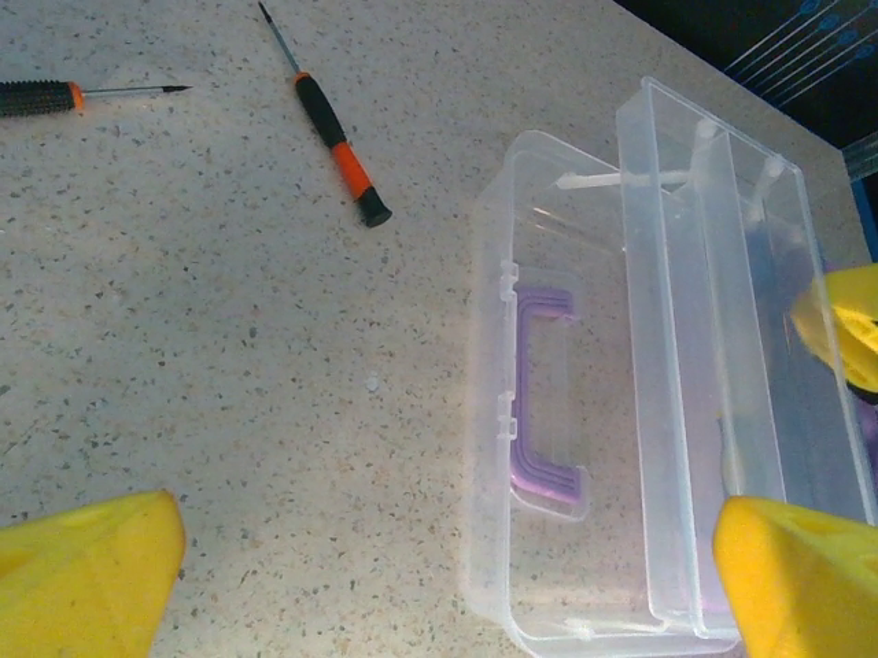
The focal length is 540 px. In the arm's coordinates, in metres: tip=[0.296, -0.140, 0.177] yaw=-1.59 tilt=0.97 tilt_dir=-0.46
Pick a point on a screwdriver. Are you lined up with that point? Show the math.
Screwdriver: pixel (309, 92)
Going straight down, the gripper lands at: (243, 527)
Offset right in the image ≈ 0.002 m
Offset up in the image ≈ 0.226 m
Image right, in the arm's axes = (cos(yaw), sin(yaw)) = (cos(-1.59), sin(-1.59)) = (-0.019, -1.000)
Image up, in the arm's axes = (-sin(yaw), cos(yaw)) = (1.000, -0.019)
Move = offset right × image right + offset up × image up = 0.002 × (-0.019, -1.000) + 0.226 × (1.000, -0.019) = (0.226, -0.006) m
Goal = tip + move = (0.296, -0.140) + (0.226, -0.006) = (0.522, -0.146) m
Distance to move = √(0.226² + (-0.006)²) = 0.226 m
Lined up (within 0.02 m)? 0.226 ≥ 0.02, so no
